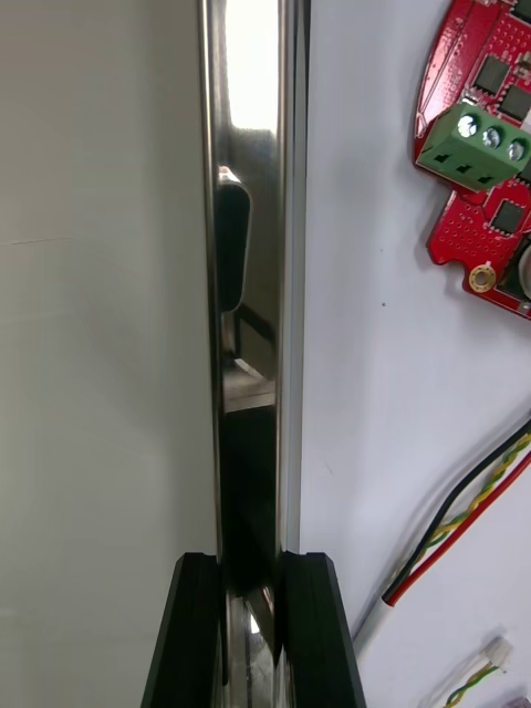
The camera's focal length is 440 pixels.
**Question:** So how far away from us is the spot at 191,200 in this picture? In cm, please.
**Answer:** 10.7 centimeters.

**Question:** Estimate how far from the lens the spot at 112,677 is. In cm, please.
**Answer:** 15.3 centimeters.

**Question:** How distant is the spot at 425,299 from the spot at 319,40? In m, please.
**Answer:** 0.067 meters.

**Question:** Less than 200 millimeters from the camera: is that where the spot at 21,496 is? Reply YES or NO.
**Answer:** YES.

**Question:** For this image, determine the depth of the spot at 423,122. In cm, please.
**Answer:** 10.3 centimeters.

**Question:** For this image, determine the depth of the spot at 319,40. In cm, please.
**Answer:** 9.8 centimeters.

